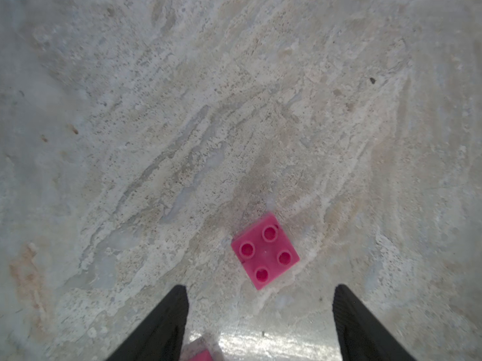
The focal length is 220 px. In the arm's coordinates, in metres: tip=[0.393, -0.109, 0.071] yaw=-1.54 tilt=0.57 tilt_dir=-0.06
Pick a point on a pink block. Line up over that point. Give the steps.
Pink block: at (266, 254)
Going straight down, the gripper lands at: (258, 265)
Offset right in the picture ≈ 0.005 m
Offset up in the picture ≈ 0.006 m
Picture right, in the arm's axes = (cos(yaw), sin(yaw)) = (cos(-1.54), sin(-1.54)) = (0.031, -1.000)
Picture up, in the arm's axes = (-sin(yaw), cos(yaw)) = (1.000, 0.031)
Move = offset right · picture right + offset up · picture up = 0.005 · (0.031, -1.000) + 0.006 · (1.000, 0.031) = (0.006, -0.005) m
Goal = tip + move = (0.393, -0.109) + (0.006, -0.005) = (0.399, -0.114) m
Length of the move = √(0.006² + (-0.005)²) = 0.008 m
Lined up already (within 0.02 m)? 0.008 < 0.02, so yes
